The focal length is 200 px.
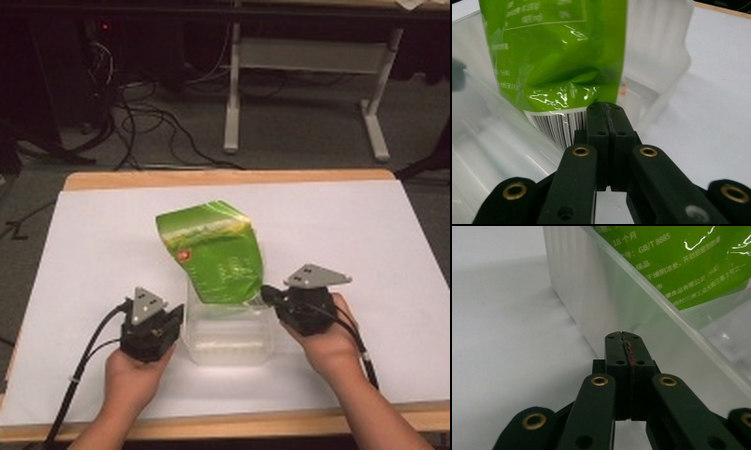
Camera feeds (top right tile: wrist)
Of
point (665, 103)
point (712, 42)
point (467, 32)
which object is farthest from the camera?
point (712, 42)

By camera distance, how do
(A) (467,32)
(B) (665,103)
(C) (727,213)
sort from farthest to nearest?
(B) (665,103), (A) (467,32), (C) (727,213)

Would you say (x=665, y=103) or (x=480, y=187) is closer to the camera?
(x=480, y=187)

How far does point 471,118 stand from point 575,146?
0.152 m

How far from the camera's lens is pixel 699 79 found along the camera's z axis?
235 millimetres

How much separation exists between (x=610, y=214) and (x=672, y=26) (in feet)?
0.513

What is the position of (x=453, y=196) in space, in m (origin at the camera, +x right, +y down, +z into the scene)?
(-0.116, 0.066, 0.149)

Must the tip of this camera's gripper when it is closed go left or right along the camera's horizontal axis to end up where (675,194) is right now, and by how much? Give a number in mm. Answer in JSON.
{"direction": "right", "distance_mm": 20}

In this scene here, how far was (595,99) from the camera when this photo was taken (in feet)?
0.358

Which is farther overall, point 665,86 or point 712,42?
point 712,42

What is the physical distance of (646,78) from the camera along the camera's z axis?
22.4 centimetres

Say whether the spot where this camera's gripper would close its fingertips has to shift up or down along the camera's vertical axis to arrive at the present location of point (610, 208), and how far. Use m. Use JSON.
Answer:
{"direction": "down", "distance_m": 0.063}

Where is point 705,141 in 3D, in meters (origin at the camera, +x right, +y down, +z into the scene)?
(0.091, 0.026, 0.185)

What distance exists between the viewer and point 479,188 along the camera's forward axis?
15.4 cm

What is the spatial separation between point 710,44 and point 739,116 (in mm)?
119

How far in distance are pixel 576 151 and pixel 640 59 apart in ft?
0.539

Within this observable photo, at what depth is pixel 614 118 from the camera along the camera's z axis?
0.093m

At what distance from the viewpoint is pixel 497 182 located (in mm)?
157

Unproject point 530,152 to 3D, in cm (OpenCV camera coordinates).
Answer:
(-6.3, 3.6, 17.5)

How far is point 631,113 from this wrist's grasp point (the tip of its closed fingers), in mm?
93

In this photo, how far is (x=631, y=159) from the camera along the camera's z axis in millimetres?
73

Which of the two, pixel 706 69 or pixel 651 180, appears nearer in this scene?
pixel 651 180

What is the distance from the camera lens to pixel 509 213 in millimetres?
49

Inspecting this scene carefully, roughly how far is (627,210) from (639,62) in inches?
5.64

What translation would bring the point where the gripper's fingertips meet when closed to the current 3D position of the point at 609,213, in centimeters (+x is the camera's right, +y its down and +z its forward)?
(0.6, 6.6, 3.3)

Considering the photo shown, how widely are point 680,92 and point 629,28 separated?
0.281 ft

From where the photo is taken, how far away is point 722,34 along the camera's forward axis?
29.1 centimetres
